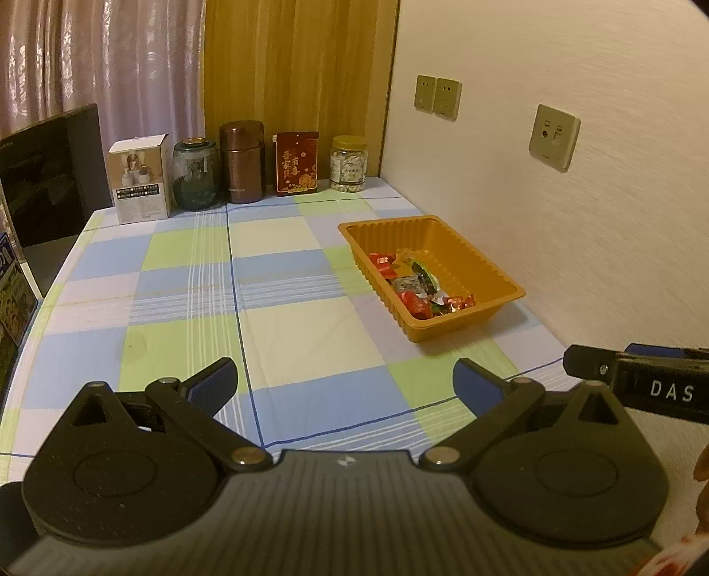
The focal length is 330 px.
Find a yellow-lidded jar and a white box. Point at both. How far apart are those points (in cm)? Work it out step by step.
Yellow-lidded jar: pixel (348, 153), depth ~ 79.9 cm
White box: pixel (138, 162), depth ~ 58.9 cm
Difference in the image plane ~ 46.2 cm
Depth difference = 79.9 - 58.9 = 21.0 cm
Total distance = sqrt(difference in the image plane**2 + depth difference**2) = sqrt(46.2**2 + 21.0**2) = 50.7 cm
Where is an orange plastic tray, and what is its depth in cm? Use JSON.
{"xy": [461, 269], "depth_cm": 56.4}
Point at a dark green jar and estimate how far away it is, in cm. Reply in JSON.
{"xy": [195, 158], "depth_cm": 66.2}
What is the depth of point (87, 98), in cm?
105.7
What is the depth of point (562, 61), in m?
0.34
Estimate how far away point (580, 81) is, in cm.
32.4
